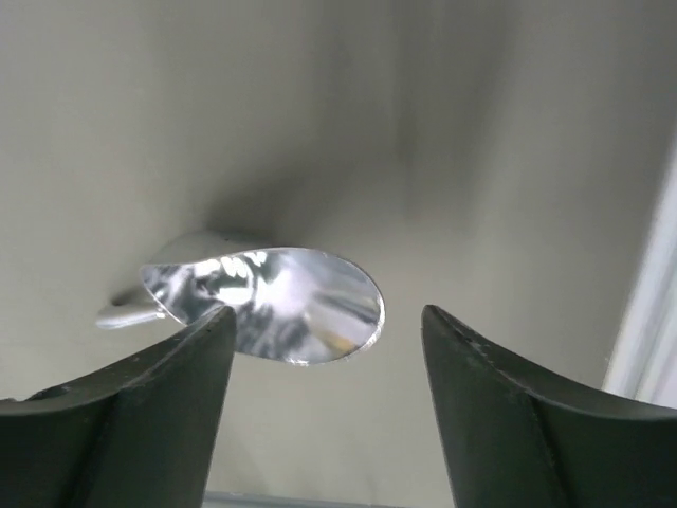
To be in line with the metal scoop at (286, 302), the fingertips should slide 19 millimeters left.
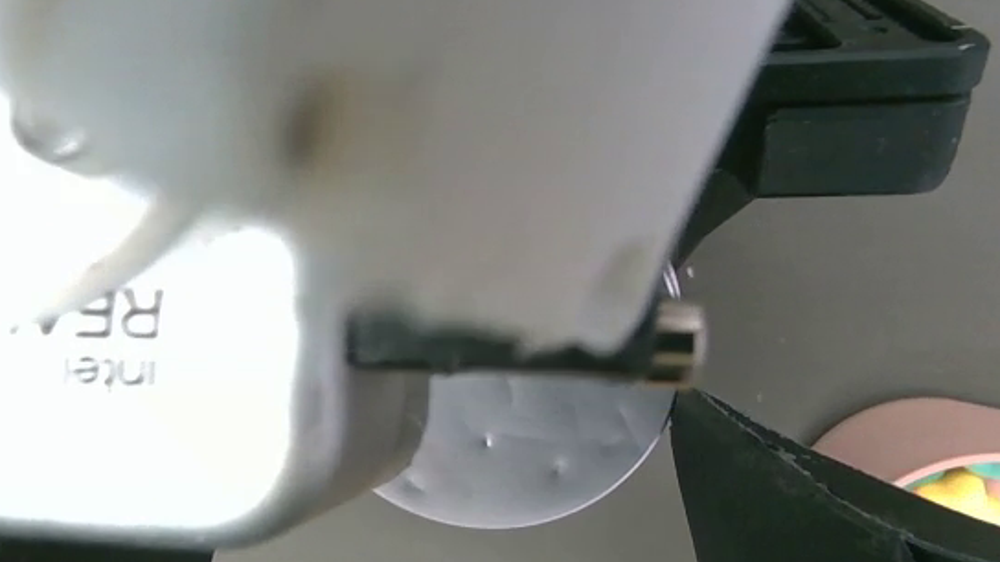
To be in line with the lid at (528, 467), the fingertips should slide 16 millimeters right.
